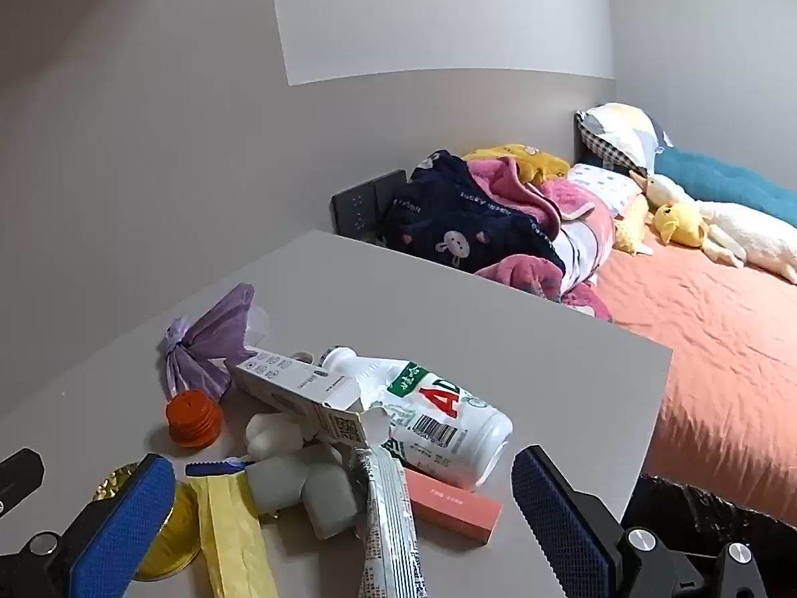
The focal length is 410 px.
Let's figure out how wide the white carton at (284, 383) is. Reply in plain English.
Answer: roughly 3.2 centimeters
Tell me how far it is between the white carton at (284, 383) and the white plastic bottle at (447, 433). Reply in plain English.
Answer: About 10.8 centimeters, straight-line.
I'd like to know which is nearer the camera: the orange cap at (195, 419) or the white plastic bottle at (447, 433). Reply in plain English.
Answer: the white plastic bottle
